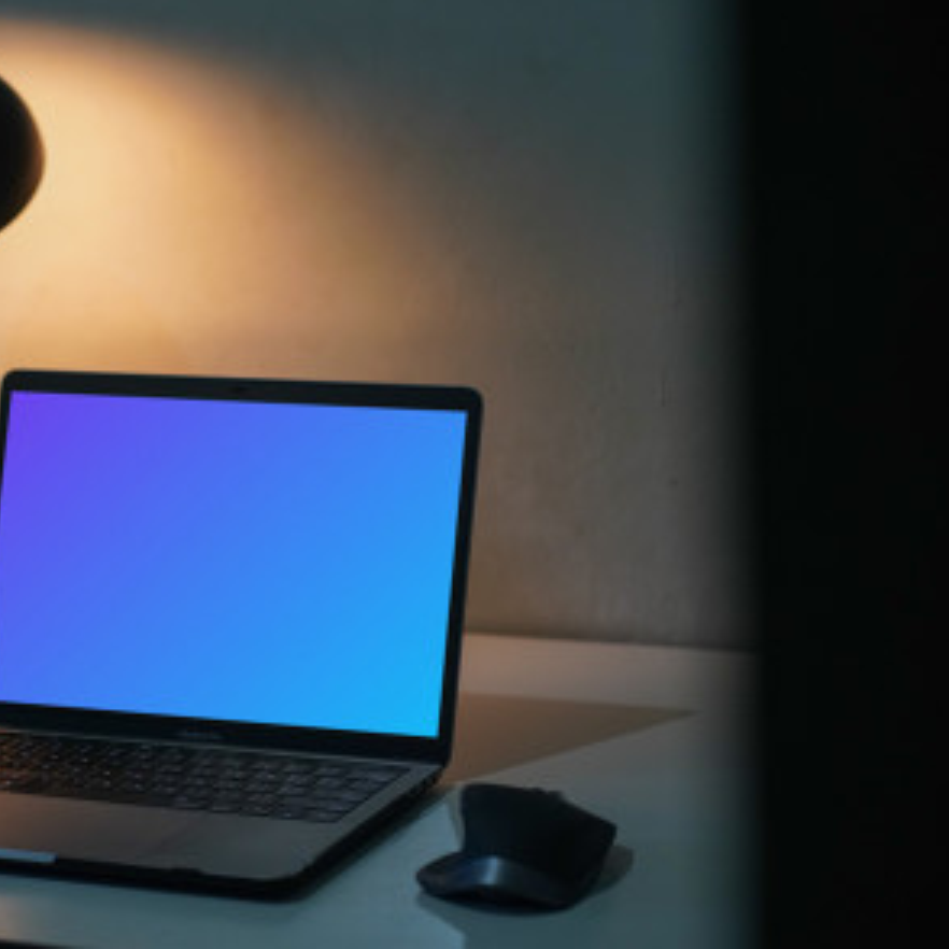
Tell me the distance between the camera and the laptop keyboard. Estimated at 5 ft.
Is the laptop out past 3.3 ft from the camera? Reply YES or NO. YES
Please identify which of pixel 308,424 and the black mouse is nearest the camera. The black mouse, by the look of it.
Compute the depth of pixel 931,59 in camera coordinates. The depth is 2 ft.
